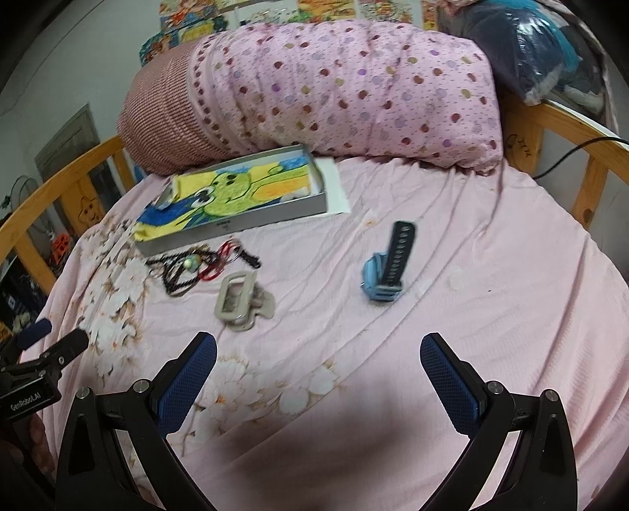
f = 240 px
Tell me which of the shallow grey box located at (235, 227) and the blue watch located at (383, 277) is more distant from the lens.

The shallow grey box.

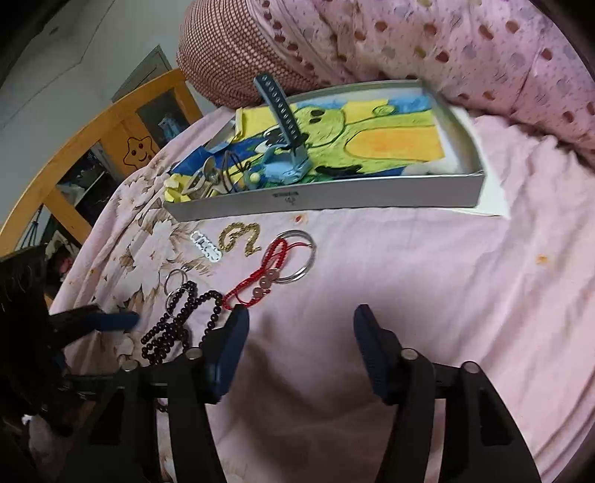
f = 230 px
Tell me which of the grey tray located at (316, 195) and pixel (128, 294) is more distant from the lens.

Pixel (128, 294).

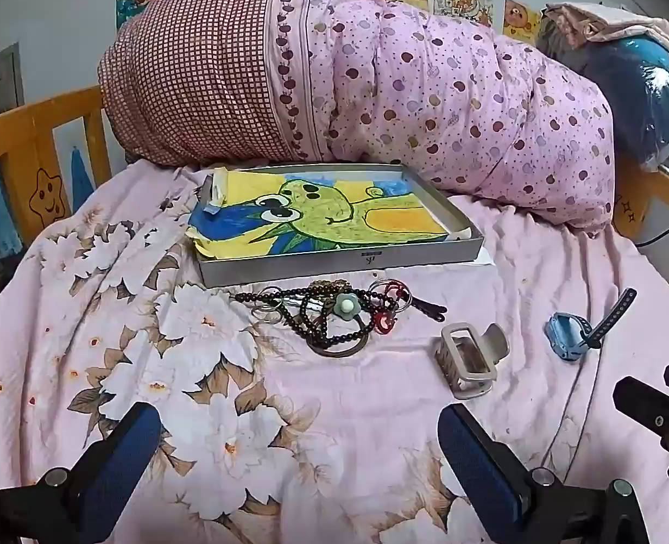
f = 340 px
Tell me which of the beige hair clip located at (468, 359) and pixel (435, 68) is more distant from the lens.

Pixel (435, 68).

